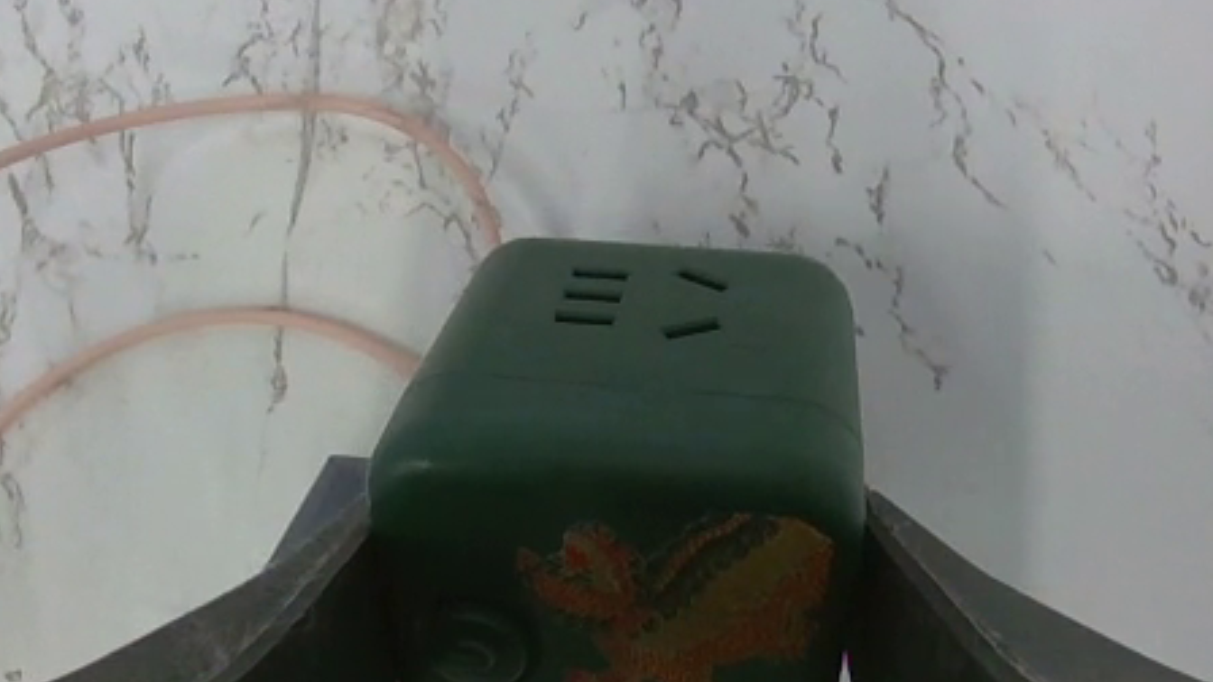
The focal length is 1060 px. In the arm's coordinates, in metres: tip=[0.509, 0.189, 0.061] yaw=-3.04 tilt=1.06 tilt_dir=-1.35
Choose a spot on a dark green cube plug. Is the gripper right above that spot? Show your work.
Dark green cube plug: pixel (621, 461)
Going straight down, the gripper lands at: (622, 518)
Offset right in the picture ≈ 0.008 m
Offset up in the picture ≈ 0.004 m
Picture right, in the arm's axes = (cos(yaw), sin(yaw)) = (cos(-3.04), sin(-3.04)) = (-0.995, -0.101)
Picture up, in the arm's axes = (-sin(yaw), cos(yaw)) = (0.101, -0.995)
Move = offset right × picture right + offset up × picture up = 0.008 × (-0.995, -0.101) + 0.004 × (0.101, -0.995) = (-0.008, -0.005) m
Goal = tip + move = (0.509, 0.189) + (-0.008, -0.005) = (0.501, 0.184) m
Distance to move = √((-0.008)² + (-0.005)²) = 0.009 m
Lined up (within 0.02 m)? 0.009 < 0.02, so yes
